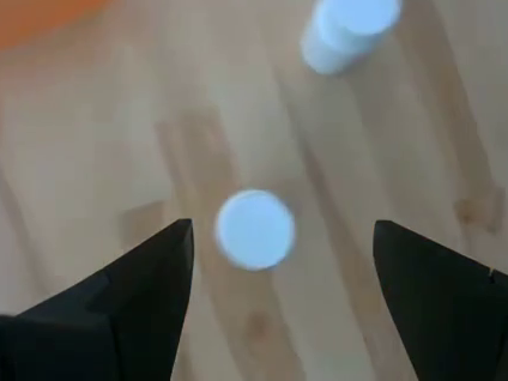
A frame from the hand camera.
Q1. To get to the white cap at (255,223), must the white pill bottle at (357,10) move right or left in the picture?
A: right
B: left
A1. B

Q2. On the screen, to get to the white cap at (255,223), which vertical direction does the white pill bottle at (357,10) need to take?
A: down
B: up
A2. A

Q3. With a forward move of 10cm, do the fingertips end up short of where they'd be level with the white cap at (255,223)?
A: No
B: Yes
A3. A

